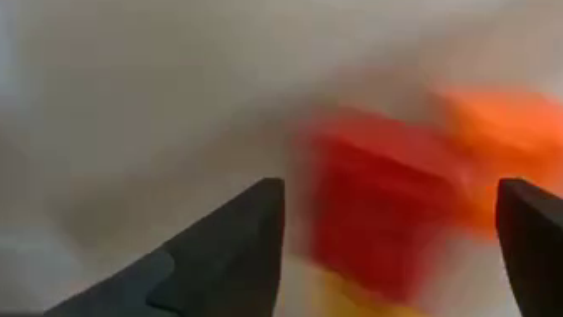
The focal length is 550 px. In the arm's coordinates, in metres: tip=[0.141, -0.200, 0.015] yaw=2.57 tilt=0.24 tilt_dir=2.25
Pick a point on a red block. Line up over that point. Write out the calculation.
Red block: pixel (374, 208)
Spot straight below the gripper: (357, 134)
Offset right in the picture ≈ 0.005 m
Offset up in the picture ≈ -0.022 m
Picture right, in the arm's axes = (cos(yaw), sin(yaw)) = (cos(2.57), sin(2.57)) = (-0.841, 0.541)
Picture up, in the arm's axes = (-sin(yaw), cos(yaw)) = (-0.541, -0.841)
Move = offset right × picture right + offset up × picture up = 0.005 × (-0.841, 0.541) + (-0.022) × (-0.541, -0.841) = (0.008, 0.021) m
Target = tip + move = (0.141, -0.200) + (0.008, 0.021) = (0.149, -0.179) m
Length of the move = √(0.008² + 0.021²) = 0.022 m
Already lined up (within 0.02 m)? 0.022 ≥ 0.02, so no
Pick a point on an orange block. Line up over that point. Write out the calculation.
Orange block: pixel (525, 141)
Spot straight below the gripper: (357, 134)
Offset right in the picture ≈ 0.046 m
Offset up in the picture ≈ -0.007 m
Picture right, in the arm's axes = (cos(yaw), sin(yaw)) = (cos(2.57), sin(2.57)) = (-0.841, 0.541)
Picture up, in the arm's axes = (-sin(yaw), cos(yaw)) = (-0.541, -0.841)
Move = offset right × picture right + offset up × picture up = 0.046 × (-0.841, 0.541) + (-0.007) × (-0.541, -0.841) = (-0.035, 0.031) m
Target = tip + move = (0.141, -0.200) + (-0.035, 0.031) = (0.106, -0.169) m
Length of the move = √((-0.035)² + 0.031²) = 0.047 m
Already lined up (within 0.02 m)? 0.047 ≥ 0.02, so no
